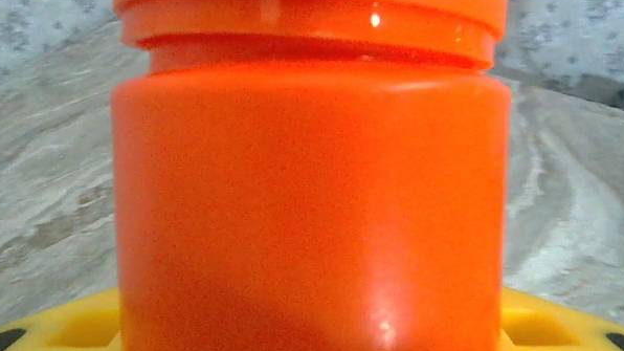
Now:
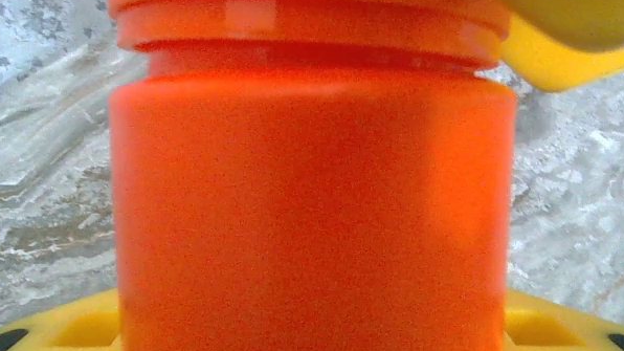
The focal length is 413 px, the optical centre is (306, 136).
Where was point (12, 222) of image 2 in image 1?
out of view
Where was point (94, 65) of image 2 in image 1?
out of view
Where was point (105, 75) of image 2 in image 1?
out of view
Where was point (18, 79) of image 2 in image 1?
out of view
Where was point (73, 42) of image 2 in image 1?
out of view
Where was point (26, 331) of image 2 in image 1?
on the gripper
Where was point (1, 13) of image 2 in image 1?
out of view
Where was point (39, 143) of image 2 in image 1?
out of view
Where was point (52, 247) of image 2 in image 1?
out of view
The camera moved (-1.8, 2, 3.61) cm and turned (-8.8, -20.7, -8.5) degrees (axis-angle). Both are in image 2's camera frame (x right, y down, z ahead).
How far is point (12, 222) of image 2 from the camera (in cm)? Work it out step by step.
In image 1: out of view, so can't triangulate
Estimated depth: about 31.1 cm
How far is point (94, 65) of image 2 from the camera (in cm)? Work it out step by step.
In image 1: out of view, so can't triangulate
Estimated depth: about 42.1 cm
